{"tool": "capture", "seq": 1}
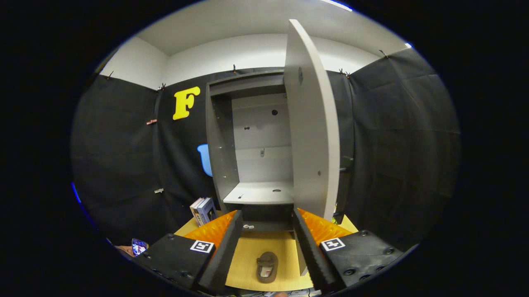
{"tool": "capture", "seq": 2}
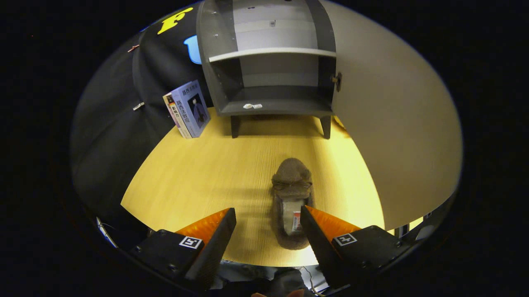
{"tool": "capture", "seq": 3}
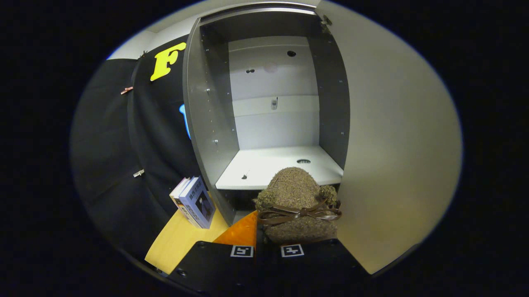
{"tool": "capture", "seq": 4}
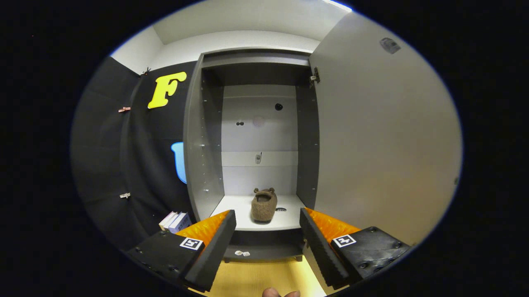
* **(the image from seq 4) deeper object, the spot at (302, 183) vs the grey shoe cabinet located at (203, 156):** spot at (302, 183)
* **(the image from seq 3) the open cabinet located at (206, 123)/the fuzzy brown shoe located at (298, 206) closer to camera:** fuzzy brown shoe
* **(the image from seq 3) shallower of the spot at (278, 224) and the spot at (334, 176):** spot at (278, 224)
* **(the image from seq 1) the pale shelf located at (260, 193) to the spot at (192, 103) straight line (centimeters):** 90
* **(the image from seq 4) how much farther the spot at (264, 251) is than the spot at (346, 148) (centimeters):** 18
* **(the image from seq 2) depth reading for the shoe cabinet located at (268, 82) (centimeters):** 57
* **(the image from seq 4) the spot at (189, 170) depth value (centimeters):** 29
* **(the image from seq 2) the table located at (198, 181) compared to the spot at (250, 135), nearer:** table located at (198, 181)
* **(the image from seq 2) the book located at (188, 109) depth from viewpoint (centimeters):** 44
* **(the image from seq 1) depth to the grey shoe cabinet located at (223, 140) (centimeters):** 63
